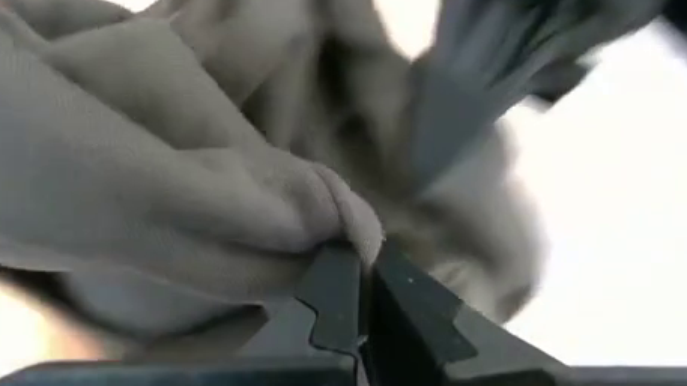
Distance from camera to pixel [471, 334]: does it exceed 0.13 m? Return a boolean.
false
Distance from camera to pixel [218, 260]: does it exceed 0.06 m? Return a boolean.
true
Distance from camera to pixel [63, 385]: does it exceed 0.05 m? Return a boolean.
false
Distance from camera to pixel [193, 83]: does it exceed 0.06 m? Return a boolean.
true
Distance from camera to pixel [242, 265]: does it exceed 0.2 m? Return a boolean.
false
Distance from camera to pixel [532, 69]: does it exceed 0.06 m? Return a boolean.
true
